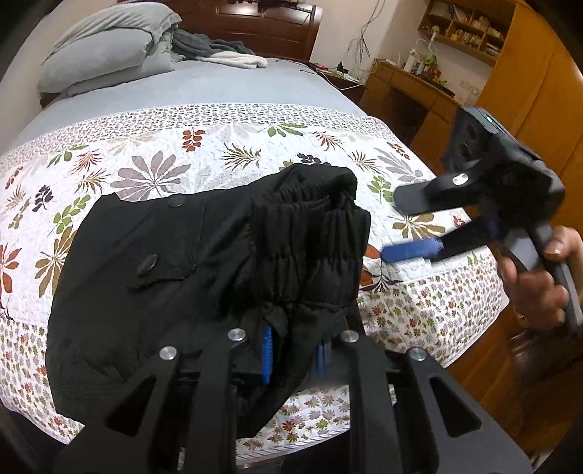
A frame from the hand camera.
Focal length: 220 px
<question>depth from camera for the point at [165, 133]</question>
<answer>Around 44.1 cm.</answer>
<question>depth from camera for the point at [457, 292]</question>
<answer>Around 32.9 cm.</answer>
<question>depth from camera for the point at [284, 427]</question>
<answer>Around 17.2 cm.</answer>
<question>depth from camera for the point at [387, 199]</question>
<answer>Around 42.9 cm.</answer>
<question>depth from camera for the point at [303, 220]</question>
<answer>Around 9.1 cm.</answer>
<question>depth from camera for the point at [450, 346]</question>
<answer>Around 26.5 cm.</answer>
